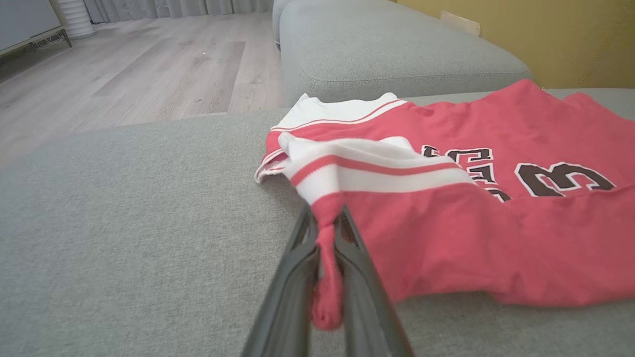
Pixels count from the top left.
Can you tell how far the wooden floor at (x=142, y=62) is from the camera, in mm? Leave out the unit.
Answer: 1725
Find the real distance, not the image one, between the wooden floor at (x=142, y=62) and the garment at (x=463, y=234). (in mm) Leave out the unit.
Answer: 2159
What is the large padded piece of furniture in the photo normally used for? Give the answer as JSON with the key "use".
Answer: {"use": "sitting or lounging on"}
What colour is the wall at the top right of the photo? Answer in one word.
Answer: Yellow
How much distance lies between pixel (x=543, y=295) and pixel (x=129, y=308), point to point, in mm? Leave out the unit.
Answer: 221
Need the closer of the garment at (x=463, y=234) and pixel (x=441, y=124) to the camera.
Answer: garment at (x=463, y=234)
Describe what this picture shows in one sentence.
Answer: A gripper holds the edge of a red and white sports jersey with black lettering and a number 3, which lies on a grey sofa in a room with a wooden floor.
